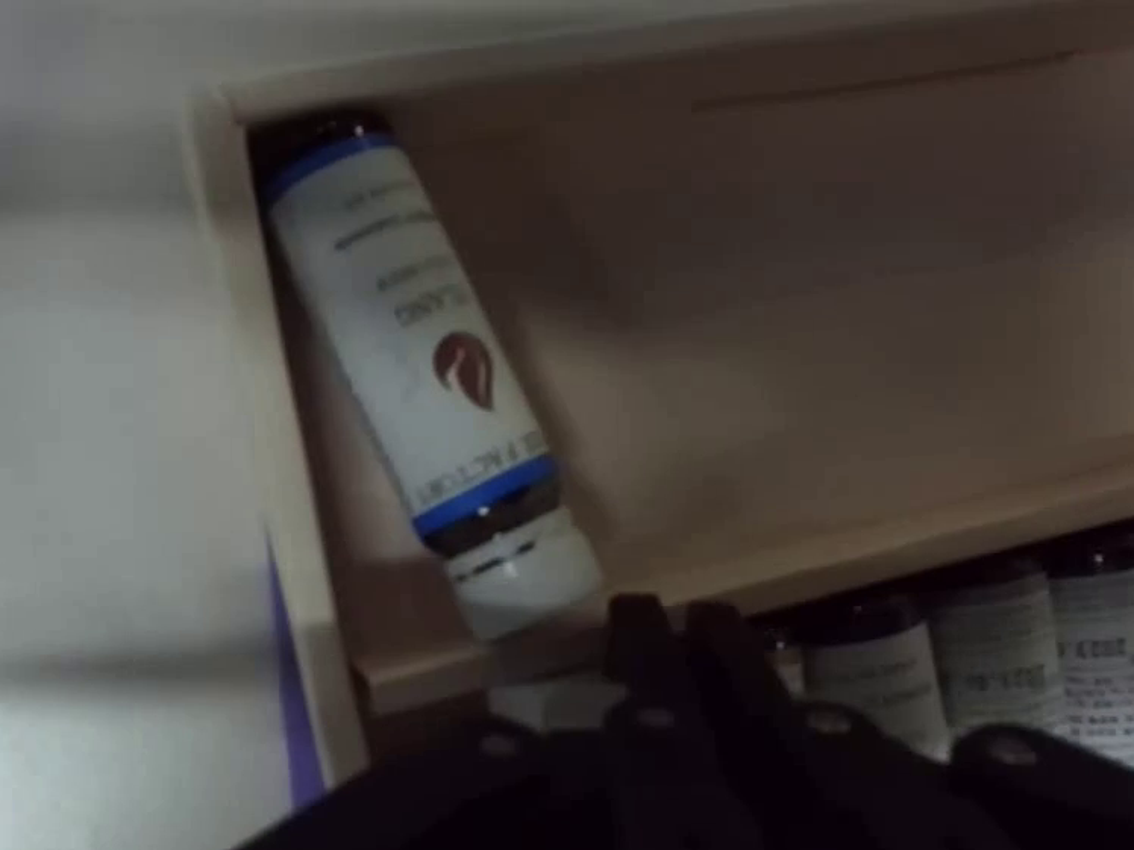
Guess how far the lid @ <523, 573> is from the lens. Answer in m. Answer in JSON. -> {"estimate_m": 0.168}
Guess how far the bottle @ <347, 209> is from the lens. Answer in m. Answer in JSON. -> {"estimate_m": 0.159}
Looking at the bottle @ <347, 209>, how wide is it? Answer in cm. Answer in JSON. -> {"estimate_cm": 2.3}
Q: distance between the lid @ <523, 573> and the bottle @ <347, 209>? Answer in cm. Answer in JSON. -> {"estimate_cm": 5.9}
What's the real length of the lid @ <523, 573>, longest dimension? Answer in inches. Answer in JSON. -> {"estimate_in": 0.9}
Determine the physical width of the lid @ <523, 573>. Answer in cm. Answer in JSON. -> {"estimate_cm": 1.4}
